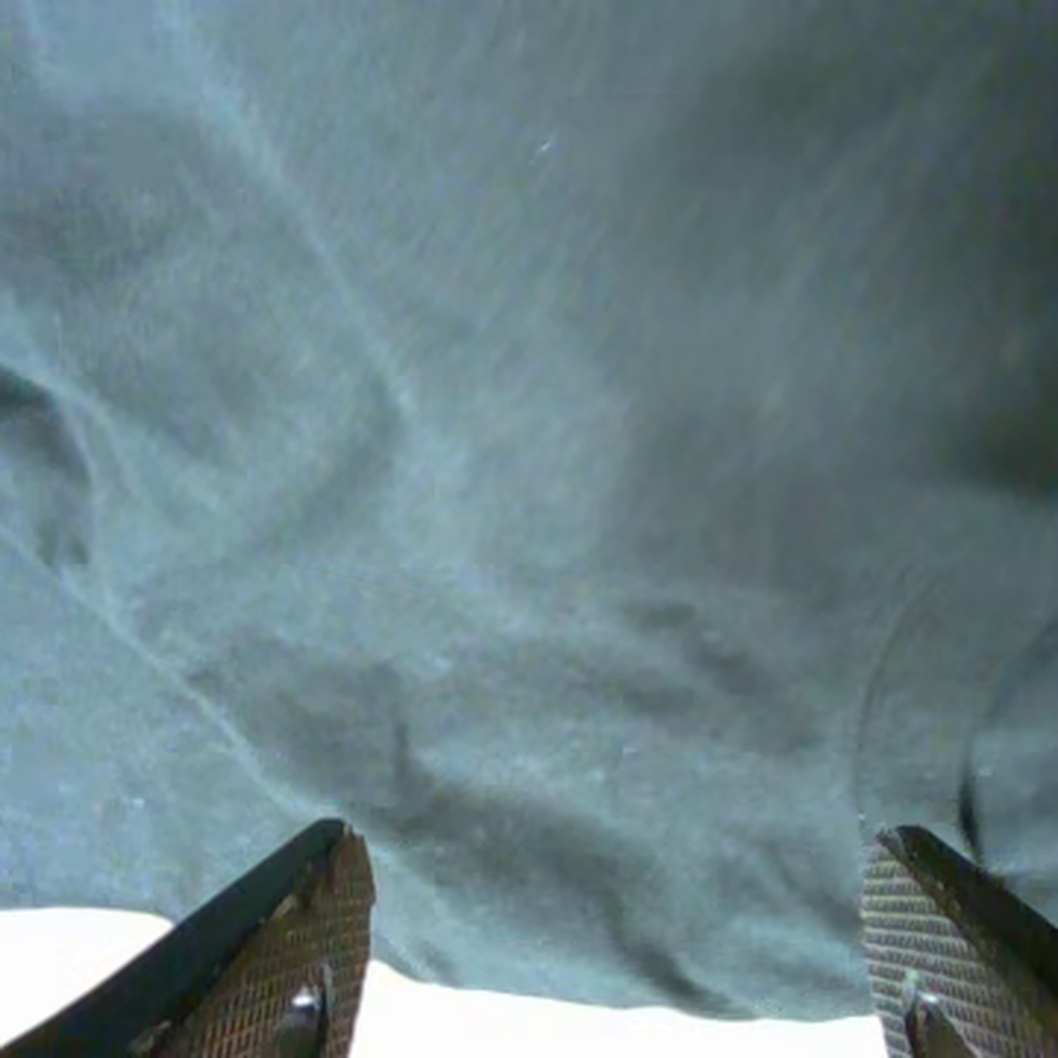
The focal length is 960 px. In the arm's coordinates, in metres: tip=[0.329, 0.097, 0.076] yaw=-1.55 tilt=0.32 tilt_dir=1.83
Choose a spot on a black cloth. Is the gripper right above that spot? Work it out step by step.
Black cloth: pixel (639, 442)
Spot straight below the gripper: (766, 503)
Offset right in the picture ≈ -0.023 m
Offset up in the picture ≈ 0.008 m
Picture right, in the arm's axes = (cos(yaw), sin(yaw)) = (cos(-1.55), sin(-1.55)) = (0.021, -1.000)
Picture up, in the arm's axes = (-sin(yaw), cos(yaw)) = (1.000, 0.021)
Move = offset right * picture right + offset up * picture up = -0.023 * (0.021, -1.000) + 0.008 * (1.000, 0.021) = (0.008, 0.023) m
New position = tip + move = (0.329, 0.097) + (0.008, 0.023) = (0.337, 0.120) m
Length of the move = sqrt(0.008^2 + 0.023^2) = 0.024 m
Lined up (within 0.02 m)? 0.024 >= 0.02, so no
